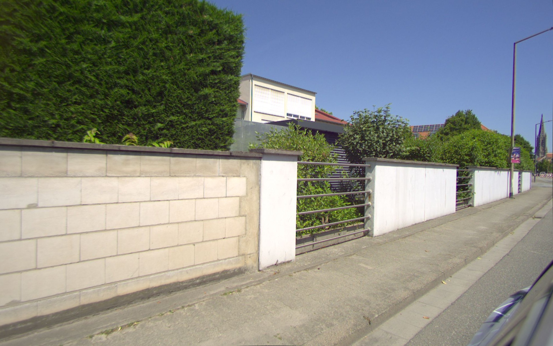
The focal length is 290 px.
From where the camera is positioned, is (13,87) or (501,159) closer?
(13,87)

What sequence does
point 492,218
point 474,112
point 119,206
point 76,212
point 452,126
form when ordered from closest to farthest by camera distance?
point 76,212
point 119,206
point 492,218
point 452,126
point 474,112

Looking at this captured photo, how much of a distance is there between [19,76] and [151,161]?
1531 mm

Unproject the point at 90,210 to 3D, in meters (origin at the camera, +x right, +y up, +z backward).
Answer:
(-1.67, -0.36, -2.61)

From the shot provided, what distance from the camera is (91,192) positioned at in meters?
2.64

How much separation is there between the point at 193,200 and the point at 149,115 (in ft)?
4.31

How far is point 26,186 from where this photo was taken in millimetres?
2336

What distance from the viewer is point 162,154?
3.03 meters

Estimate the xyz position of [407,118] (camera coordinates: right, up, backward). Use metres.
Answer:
(3.27, 1.20, -6.96)

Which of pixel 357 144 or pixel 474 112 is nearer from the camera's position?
pixel 357 144

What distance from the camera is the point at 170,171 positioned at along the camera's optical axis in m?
3.10

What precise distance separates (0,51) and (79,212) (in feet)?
5.67

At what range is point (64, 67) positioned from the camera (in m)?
3.05

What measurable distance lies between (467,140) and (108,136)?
12.9 meters

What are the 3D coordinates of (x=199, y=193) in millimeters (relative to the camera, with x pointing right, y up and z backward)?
(-853, -260, -3322)

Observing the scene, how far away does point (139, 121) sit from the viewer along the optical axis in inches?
144

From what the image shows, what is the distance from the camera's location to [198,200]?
3.31 meters

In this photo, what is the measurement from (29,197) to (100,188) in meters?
0.51

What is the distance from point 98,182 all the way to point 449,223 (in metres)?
8.12

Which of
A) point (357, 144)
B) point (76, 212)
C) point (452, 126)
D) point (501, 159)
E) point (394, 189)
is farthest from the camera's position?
point (452, 126)

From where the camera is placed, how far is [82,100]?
323cm

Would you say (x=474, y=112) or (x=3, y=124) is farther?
(x=474, y=112)

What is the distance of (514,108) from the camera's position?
51.5 ft
